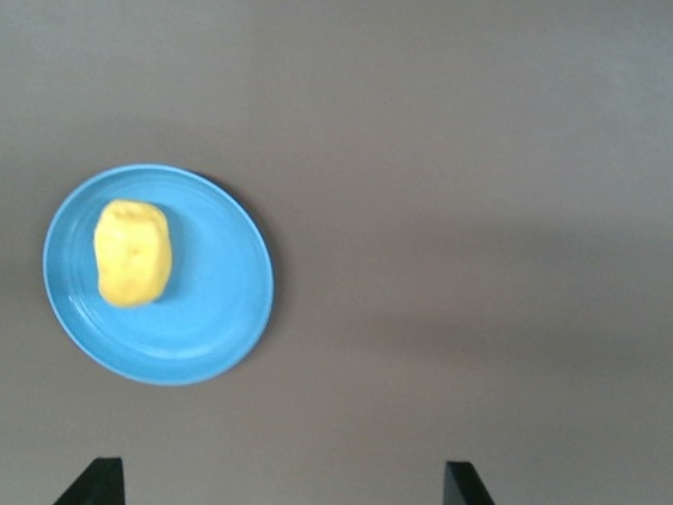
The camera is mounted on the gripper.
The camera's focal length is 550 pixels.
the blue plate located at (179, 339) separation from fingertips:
14.2 inches
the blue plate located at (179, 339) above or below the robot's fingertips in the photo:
above
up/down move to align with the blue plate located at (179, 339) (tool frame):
down: 1.5 inches
